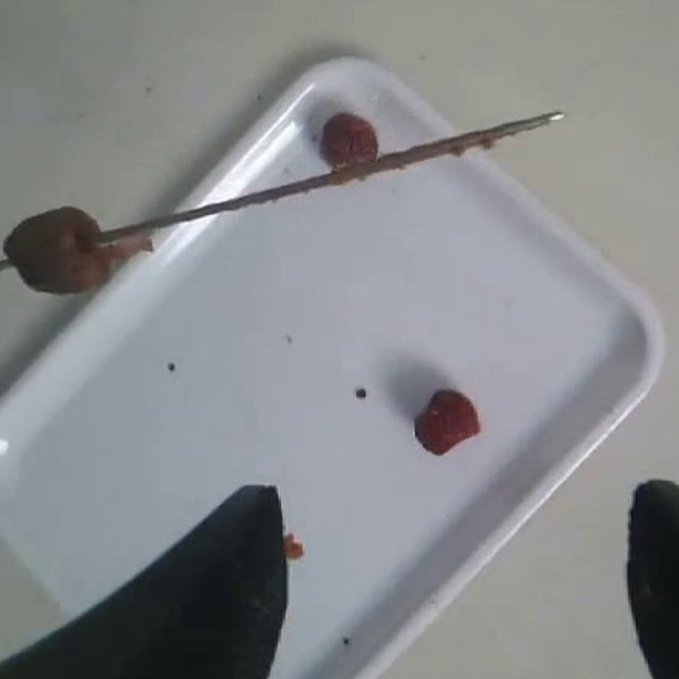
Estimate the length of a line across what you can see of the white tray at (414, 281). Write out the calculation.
Actual span ≈ 19.3 cm
Edges: (148, 257), (479, 571)
Span in pixels = √((479 − 148)² + (571 − 257)²) = 456 px
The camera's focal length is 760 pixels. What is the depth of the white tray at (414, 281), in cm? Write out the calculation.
Distance from the camera = focal length × actual span / span in pixels = 760 × 19.3 / 456 = 32.2 cm
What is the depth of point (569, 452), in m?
0.30
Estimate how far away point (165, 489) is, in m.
0.33
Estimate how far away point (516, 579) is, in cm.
30.1
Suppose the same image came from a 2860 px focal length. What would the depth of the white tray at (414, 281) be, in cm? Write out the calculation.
Distance from the camera = focal length × actual span / span in pixels = 2860 × 19.3 / 456 = 121.0 cm
